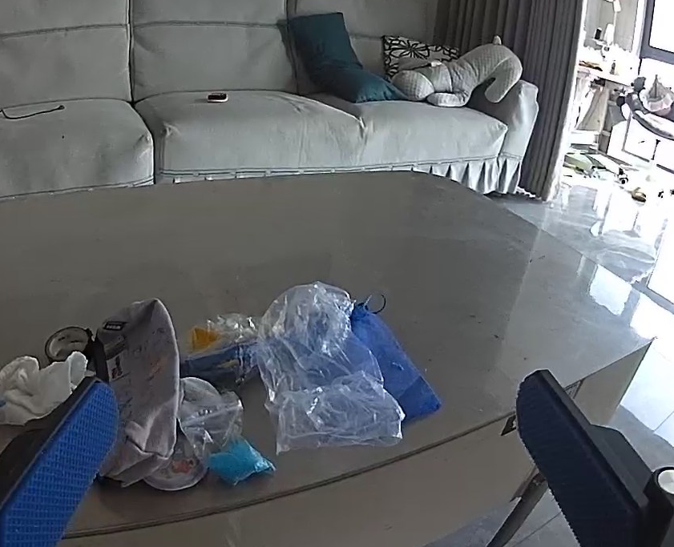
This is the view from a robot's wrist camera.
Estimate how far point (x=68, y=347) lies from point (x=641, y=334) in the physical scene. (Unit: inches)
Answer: ~26.0 inches
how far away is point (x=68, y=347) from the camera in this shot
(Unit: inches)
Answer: ~15.8 inches
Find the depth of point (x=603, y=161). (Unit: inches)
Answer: ~124.8 inches
